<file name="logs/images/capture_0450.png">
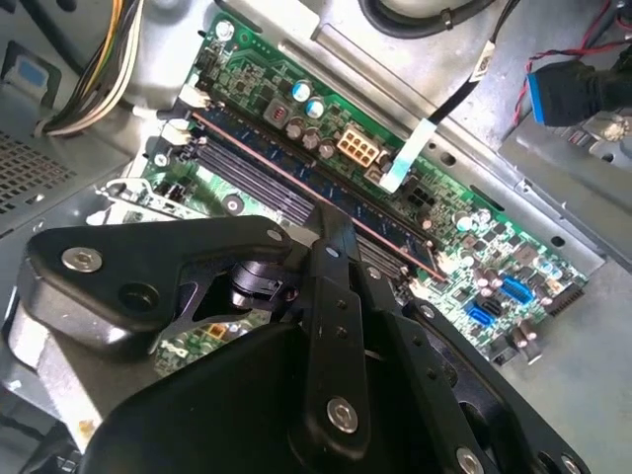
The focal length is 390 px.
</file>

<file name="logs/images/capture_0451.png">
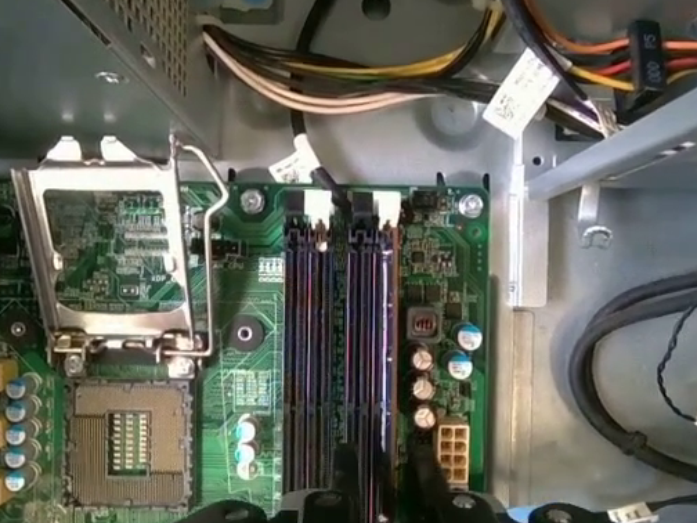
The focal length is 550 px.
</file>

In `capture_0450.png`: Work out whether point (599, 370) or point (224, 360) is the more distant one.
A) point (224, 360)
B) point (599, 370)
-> B)
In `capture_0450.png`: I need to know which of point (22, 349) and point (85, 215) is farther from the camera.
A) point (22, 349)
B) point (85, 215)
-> B)
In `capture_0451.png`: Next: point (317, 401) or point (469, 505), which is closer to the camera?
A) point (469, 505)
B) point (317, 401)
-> A)
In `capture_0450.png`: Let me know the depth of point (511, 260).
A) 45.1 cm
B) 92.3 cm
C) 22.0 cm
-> C)
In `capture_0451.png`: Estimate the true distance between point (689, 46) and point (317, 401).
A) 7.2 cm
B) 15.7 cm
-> B)
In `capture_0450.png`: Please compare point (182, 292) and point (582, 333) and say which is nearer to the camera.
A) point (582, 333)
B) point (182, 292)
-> B)
